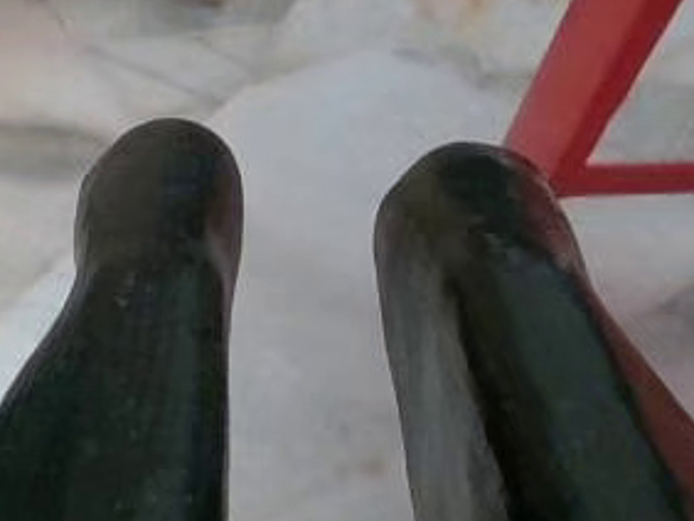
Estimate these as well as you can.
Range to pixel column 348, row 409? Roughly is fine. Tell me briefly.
654 mm from the camera.
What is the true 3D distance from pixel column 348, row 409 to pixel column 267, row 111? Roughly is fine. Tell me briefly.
My estimate is 260 mm.
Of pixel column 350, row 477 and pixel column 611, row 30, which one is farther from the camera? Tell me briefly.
Pixel column 350, row 477, I'd say.
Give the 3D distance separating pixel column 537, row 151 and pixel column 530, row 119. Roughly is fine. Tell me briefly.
Around 17 mm.
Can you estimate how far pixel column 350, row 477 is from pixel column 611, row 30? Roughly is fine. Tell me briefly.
About 334 mm apart.
